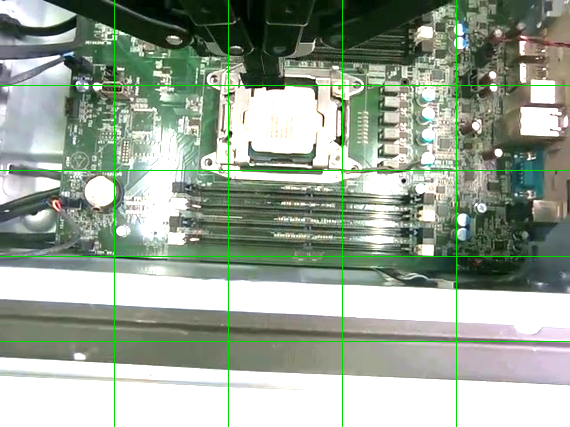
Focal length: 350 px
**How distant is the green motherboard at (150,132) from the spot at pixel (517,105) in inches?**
Going straight from the spot at pixel (517,105) to the green motherboard at (150,132) covers 9.2 inches.

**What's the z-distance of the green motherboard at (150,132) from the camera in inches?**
The range from the camera to the green motherboard at (150,132) is 9.2 inches.

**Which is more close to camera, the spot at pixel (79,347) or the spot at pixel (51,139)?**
Of the two, the spot at pixel (79,347) and the spot at pixel (51,139), the one nearest the camera is the spot at pixel (79,347).

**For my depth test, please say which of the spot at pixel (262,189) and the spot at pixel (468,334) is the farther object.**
From the camera's viewpoint, the farther of the spot at pixel (262,189) and the spot at pixel (468,334) is the spot at pixel (262,189).

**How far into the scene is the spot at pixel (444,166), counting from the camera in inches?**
The z-distance from the camera to the spot at pixel (444,166) is 9.1 inches.

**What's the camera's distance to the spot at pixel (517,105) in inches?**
From the viewpoint of this photo, the spot at pixel (517,105) is 8.5 inches away.

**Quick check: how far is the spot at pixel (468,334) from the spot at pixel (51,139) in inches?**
In the real scene, the spot at pixel (468,334) and the spot at pixel (51,139) are separated by 11.0 inches, point to point.

